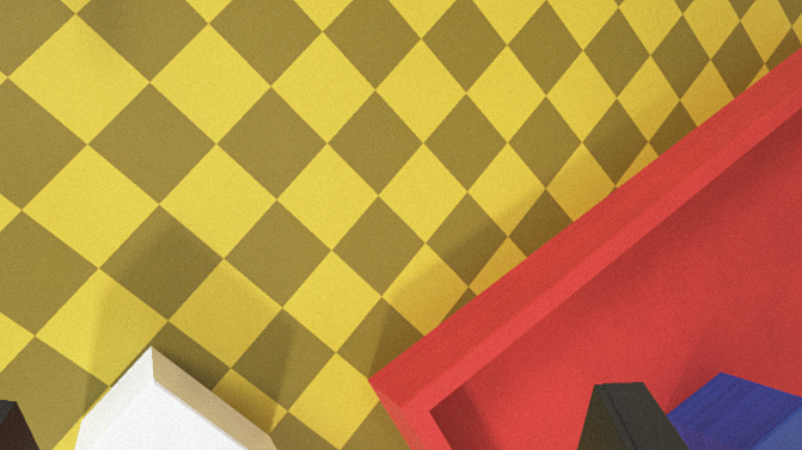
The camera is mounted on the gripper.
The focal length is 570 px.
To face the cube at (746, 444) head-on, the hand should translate 170 millimeters right and 114 millimeters down.
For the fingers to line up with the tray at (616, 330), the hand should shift 124 millimeters right.
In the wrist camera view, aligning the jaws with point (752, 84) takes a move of 202 millimeters right and 5 millimeters up.
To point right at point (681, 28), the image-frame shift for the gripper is up.
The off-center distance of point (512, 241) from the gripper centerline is 72 millimeters right.
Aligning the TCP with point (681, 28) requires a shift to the right.
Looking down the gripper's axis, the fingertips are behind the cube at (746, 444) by 86 millimeters.
